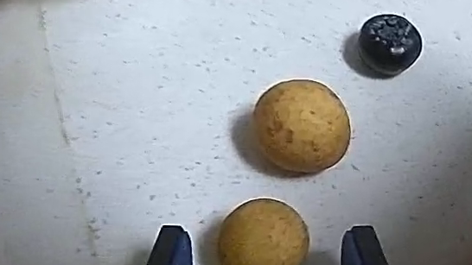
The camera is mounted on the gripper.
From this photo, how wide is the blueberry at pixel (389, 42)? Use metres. about 0.020m
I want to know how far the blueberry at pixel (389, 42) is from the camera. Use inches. about 6.6in
